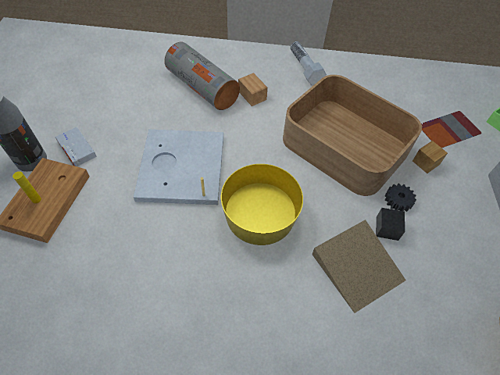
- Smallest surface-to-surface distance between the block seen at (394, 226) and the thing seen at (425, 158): 9.9cm
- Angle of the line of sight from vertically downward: 34 deg
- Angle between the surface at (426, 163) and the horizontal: 90 deg
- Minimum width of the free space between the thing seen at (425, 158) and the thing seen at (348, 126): 0.9cm
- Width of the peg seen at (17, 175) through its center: 1.1cm
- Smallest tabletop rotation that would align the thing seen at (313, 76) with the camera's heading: 24 deg
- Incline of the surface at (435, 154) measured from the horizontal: 1 deg
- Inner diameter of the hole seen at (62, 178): 1.0cm
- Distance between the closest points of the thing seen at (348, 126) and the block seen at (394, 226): 3.4cm
